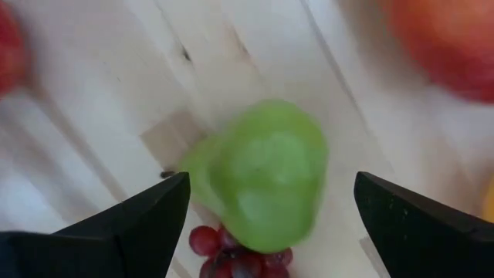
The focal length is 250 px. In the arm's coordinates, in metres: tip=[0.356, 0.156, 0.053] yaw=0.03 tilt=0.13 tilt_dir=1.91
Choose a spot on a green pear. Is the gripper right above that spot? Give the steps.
Green pear: pixel (258, 181)
Going straight down, the gripper lands at: (272, 182)
Offset right in the image ≈ -0.005 m
Offset up in the image ≈ 0.001 m
Image right, in the arm's axes = (cos(yaw), sin(yaw)) = (cos(0.03), sin(0.03)) = (1.000, 0.030)
Image up, in the arm's axes = (-sin(yaw), cos(yaw)) = (-0.030, 1.000)
Move = offset right × image right + offset up × image up = -0.005 × (1.000, 0.030) + 0.001 × (-0.030, 1.000) = (-0.005, 0.001) m
Goal = tip + move = (0.356, 0.156) + (-0.005, 0.001) = (0.351, 0.157) m
Length of the move = √((-0.005)² + 0.001²) = 0.005 m
Lined up (within 0.02 m)? 0.005 < 0.02, so yes
